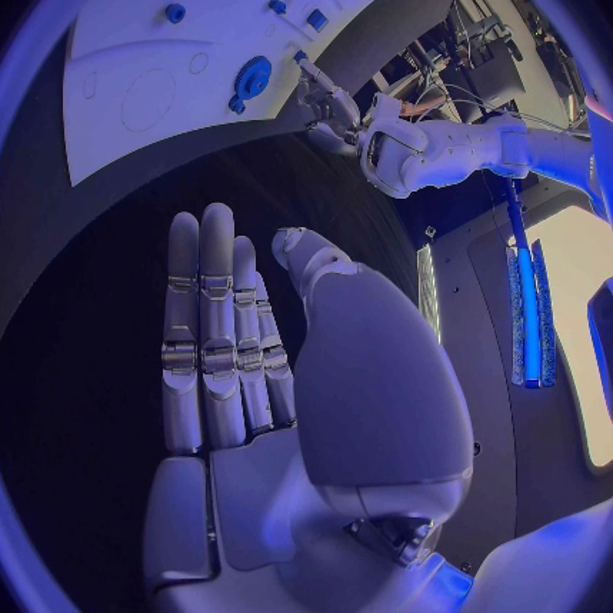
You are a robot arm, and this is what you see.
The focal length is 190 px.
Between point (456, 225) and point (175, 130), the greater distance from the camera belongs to point (456, 225).
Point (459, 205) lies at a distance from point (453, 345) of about 1.99 m.
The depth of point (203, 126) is 0.21 m.
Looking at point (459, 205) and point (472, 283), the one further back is point (459, 205).
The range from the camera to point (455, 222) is 2.51 m.
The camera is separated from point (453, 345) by 1.70 m.
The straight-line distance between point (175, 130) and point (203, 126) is 0.05 m.
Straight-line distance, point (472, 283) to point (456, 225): 1.17 m.
